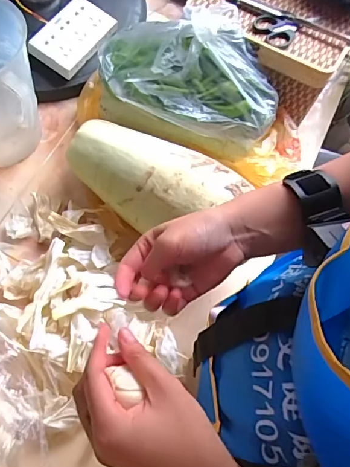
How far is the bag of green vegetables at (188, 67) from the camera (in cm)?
58.2
